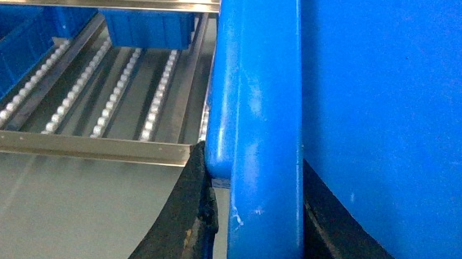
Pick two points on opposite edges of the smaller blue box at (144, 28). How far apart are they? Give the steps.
Actual size: about 32.8 cm
Endpoints: (108, 27), (192, 31)
Size in pixels = sqrt((192 - 108)^2 + (31 - 27)^2) = 84 px
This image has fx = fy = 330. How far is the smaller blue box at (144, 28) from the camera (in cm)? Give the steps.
Distance = focal length * actual size / size in pixels = 330 * 32.8 / 84 = 128.9 cm
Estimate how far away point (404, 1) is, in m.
0.268
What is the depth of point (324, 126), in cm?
22.4
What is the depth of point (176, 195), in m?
0.075
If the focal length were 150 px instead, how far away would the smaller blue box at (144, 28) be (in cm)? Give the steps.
Distance = focal length * actual size / size in pixels = 150 * 32.8 / 84 = 58.6 cm
